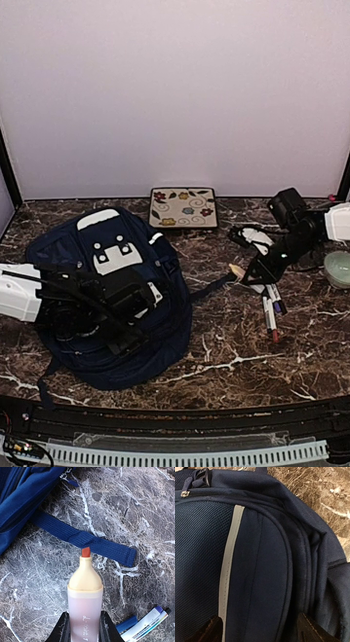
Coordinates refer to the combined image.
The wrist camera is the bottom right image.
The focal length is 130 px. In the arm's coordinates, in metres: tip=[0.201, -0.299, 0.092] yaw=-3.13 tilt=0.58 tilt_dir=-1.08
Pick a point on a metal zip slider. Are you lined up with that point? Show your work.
Metal zip slider: pixel (184, 493)
Spot straight below the gripper: (263, 617)
Offset right in the picture ~ -0.105 m
Offset up in the picture ~ 0.144 m
Picture right, in the arm's axes = (cos(yaw), sin(yaw)) = (cos(-3.13), sin(-3.13)) = (-1.000, -0.012)
Picture up, in the arm's axes = (-sin(yaw), cos(yaw)) = (0.012, -1.000)
Move = offset right * picture right + offset up * picture up = -0.105 * (-1.000, -0.012) + 0.144 * (0.012, -1.000) = (0.107, -0.143) m
Goal = tip + move = (0.201, -0.299) + (0.107, -0.143) = (0.308, -0.442) m
Length of the move = sqrt(0.107**2 + (-0.143)**2) = 0.179 m
Lined up (within 0.02 m)? 0.179 >= 0.02, so no
